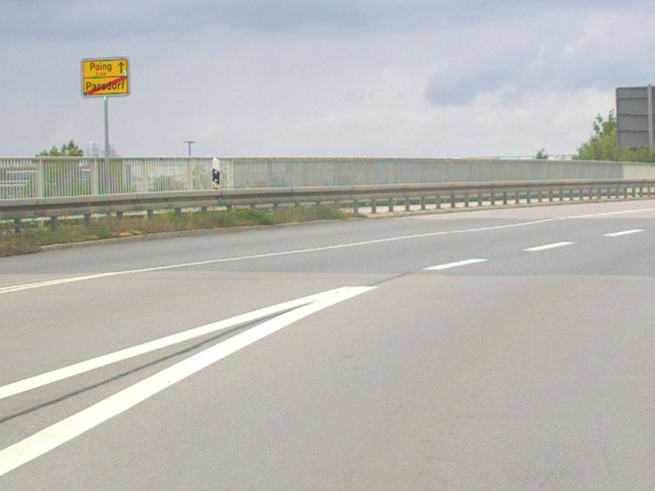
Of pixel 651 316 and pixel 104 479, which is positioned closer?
pixel 104 479

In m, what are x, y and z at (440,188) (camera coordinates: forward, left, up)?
(59.17, -2.70, 1.36)

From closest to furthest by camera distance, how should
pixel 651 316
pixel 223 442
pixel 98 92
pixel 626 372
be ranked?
pixel 223 442 < pixel 626 372 < pixel 651 316 < pixel 98 92

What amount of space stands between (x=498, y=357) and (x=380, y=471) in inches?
257

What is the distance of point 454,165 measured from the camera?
70912 mm

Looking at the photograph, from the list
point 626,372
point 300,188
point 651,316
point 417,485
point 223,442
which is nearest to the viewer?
point 417,485

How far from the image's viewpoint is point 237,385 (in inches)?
680

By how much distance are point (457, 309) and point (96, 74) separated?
19041 mm

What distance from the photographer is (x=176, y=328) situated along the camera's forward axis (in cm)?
2234

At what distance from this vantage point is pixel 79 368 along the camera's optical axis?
1857 centimetres

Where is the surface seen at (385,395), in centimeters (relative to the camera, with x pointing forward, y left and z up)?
(1664, -39, -100)

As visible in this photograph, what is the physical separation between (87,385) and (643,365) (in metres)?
4.28

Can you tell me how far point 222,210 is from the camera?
46.7 meters

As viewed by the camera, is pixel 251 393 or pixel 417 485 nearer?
pixel 417 485

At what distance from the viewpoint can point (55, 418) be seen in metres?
15.2

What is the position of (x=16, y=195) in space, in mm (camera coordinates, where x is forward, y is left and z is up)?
(44469, 5572, 892)

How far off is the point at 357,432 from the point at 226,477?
81.7 inches

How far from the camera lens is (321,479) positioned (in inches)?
484

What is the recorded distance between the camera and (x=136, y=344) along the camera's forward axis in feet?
68.1

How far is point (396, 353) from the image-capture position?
64.5 feet

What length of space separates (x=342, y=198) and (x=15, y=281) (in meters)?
22.1

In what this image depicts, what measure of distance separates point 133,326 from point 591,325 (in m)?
4.16

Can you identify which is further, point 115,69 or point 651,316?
point 115,69
